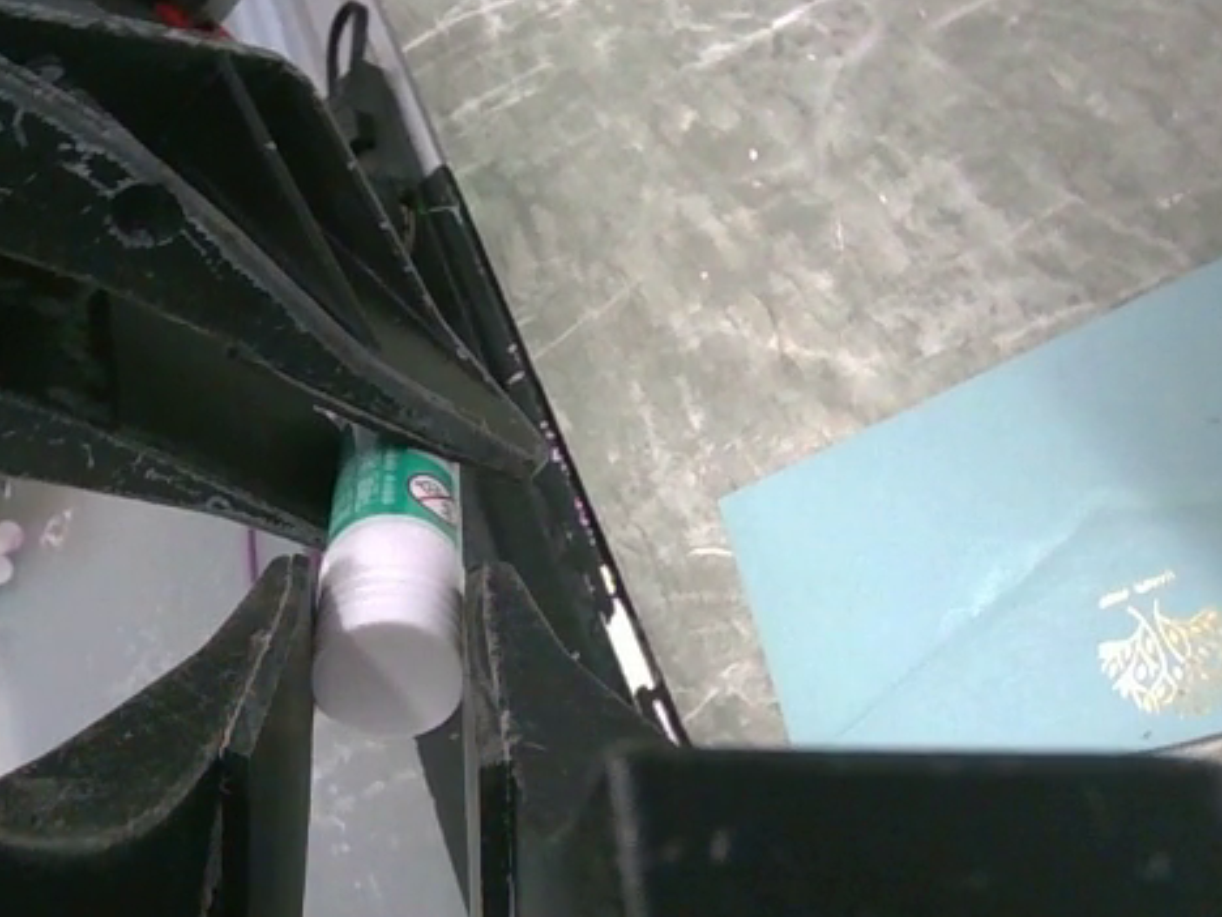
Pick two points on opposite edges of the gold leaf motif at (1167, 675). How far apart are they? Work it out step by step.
Real size ≈ 2.4 cm
Edges: (1165, 710), (1172, 617)
Size in the image = √((1172 − 1165)² + (710 − 617)²) = 93 px
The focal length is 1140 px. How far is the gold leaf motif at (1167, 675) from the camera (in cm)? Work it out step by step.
Depth = focal length × real size ÷ size in the image = 1140 × 2.4 ÷ 93 = 29.4 cm
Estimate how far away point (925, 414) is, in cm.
34.0
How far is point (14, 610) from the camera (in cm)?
75.9
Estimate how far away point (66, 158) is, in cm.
12.2
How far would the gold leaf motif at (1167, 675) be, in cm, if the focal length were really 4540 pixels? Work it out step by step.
Depth = focal length × real size ÷ size in the image = 4540 × 2.4 ÷ 93 = 117.2 cm
